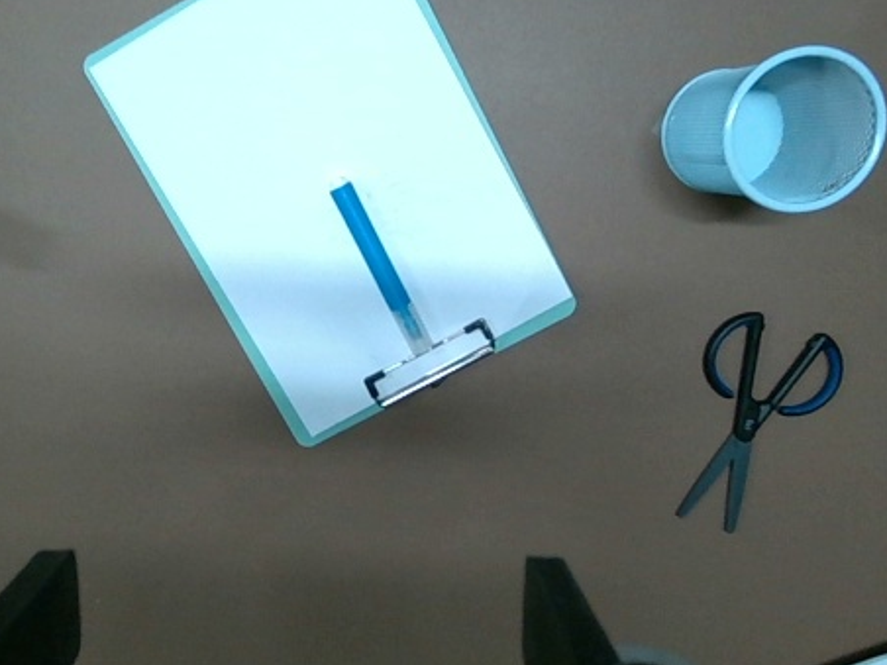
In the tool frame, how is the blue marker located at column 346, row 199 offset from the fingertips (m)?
right 0.01 m, up 0.09 m and forward 0.36 m
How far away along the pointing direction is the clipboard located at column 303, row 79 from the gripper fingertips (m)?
about 0.36 m
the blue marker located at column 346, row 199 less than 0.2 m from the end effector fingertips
no
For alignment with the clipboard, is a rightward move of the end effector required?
no
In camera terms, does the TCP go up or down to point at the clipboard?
up
